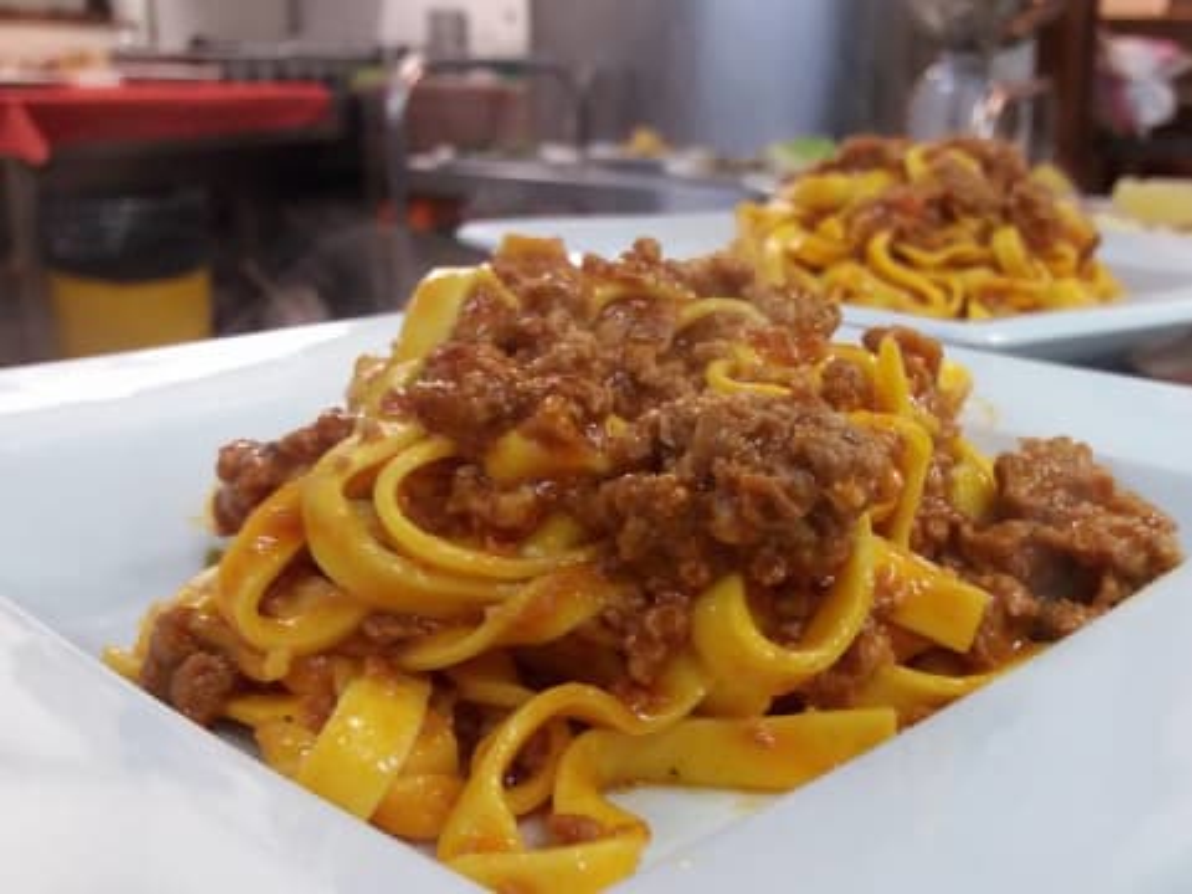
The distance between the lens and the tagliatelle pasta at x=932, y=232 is 76 cm.
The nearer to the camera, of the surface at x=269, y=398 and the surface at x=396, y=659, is the surface at x=396, y=659.
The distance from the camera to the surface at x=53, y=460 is 52 cm.
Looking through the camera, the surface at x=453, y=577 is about 47 cm away.
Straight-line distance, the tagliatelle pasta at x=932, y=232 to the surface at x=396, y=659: 34 cm.
